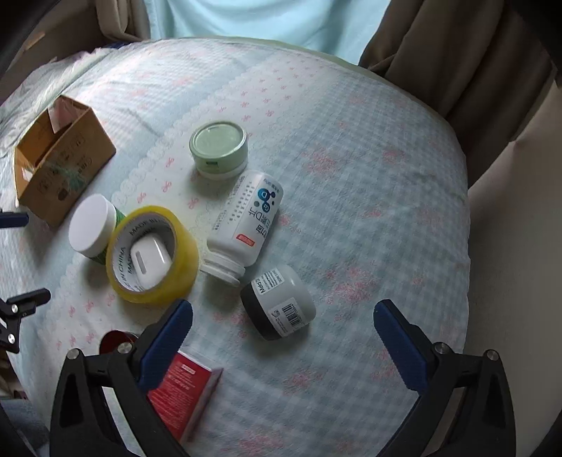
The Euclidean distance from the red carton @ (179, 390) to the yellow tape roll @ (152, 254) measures 13.2 centimeters.
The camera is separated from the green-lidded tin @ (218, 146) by 21.6 centimeters.
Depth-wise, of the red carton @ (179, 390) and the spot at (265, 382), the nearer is the red carton @ (179, 390).
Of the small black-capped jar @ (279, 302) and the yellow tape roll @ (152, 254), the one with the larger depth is the yellow tape roll.
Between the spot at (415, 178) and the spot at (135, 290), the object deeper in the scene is the spot at (415, 178).
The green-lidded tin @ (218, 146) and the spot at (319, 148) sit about 13.4 centimeters from each other.
